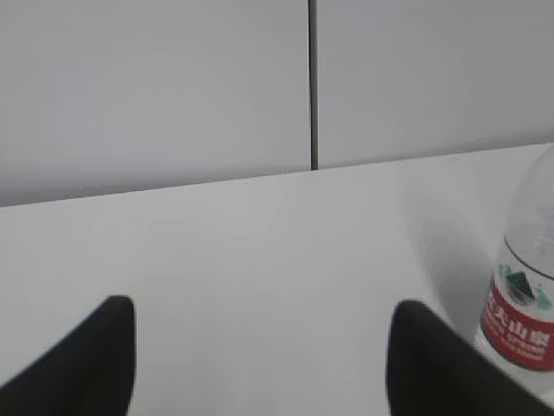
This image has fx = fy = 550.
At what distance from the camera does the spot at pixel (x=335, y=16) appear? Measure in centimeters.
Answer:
52.4 centimeters
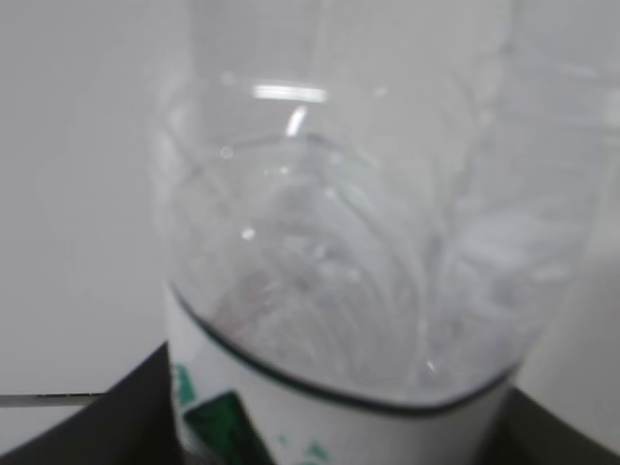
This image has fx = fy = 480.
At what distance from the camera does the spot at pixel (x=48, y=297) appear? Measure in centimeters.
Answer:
29.9 centimeters
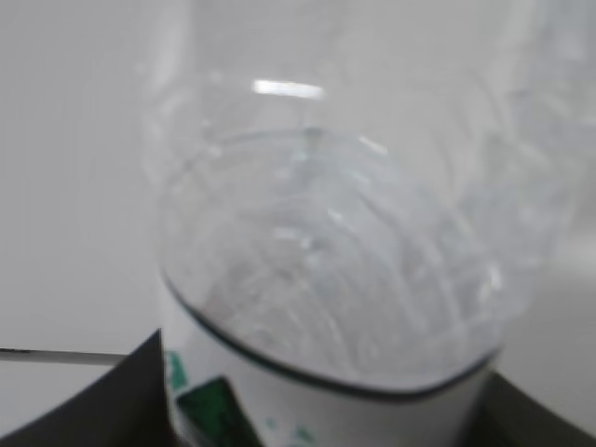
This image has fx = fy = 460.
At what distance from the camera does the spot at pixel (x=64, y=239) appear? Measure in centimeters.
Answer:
29.8 centimeters
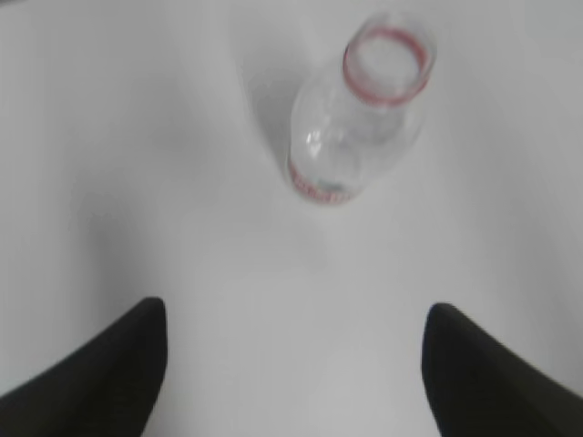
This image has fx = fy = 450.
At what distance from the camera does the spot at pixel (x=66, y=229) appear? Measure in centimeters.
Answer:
35.7 centimeters
